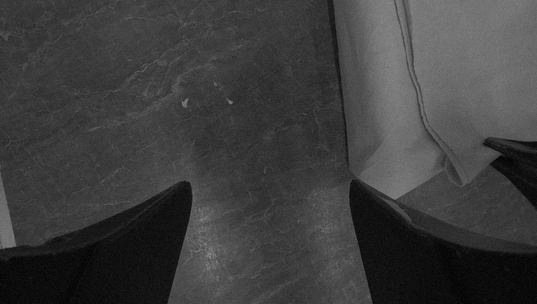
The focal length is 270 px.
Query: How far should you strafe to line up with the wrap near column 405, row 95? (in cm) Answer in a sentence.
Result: That's 12.8 cm to the right.
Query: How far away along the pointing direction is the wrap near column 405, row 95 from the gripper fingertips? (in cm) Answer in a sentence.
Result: I'd say 12.4 cm.
